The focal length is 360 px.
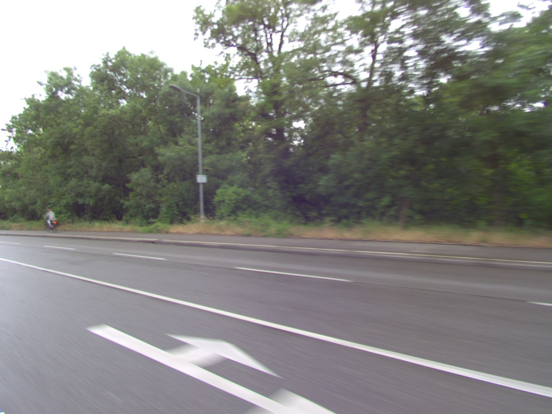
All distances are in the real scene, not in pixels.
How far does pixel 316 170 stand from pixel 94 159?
2075cm

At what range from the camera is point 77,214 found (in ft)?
105

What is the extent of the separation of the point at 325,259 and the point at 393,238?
366 cm

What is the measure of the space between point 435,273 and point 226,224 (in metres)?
12.2

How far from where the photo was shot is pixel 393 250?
11175mm

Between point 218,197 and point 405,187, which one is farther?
point 218,197

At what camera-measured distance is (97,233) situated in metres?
25.4

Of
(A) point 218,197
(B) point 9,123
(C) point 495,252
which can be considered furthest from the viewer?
(B) point 9,123

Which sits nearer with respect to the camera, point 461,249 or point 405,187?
point 461,249

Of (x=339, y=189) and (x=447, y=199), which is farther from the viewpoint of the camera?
(x=339, y=189)

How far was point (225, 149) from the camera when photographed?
25.5 m

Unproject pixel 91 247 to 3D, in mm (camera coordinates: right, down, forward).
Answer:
(-8653, 1847, 16212)

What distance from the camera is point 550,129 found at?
12529 mm

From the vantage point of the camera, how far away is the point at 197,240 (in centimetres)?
1686

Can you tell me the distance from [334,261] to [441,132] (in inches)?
320

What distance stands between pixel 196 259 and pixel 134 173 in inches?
834

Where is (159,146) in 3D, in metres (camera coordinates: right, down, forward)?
(-8.69, -4.43, 26.14)

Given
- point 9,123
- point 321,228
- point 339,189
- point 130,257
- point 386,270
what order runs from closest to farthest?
point 386,270 < point 130,257 < point 321,228 < point 339,189 < point 9,123

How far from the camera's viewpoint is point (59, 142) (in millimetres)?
30462

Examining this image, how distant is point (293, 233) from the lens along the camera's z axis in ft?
51.4

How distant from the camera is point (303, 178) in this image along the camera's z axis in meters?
19.2

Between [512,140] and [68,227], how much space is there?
2924 centimetres

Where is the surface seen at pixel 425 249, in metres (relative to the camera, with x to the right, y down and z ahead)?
(4.40, 1.24, 10.92)
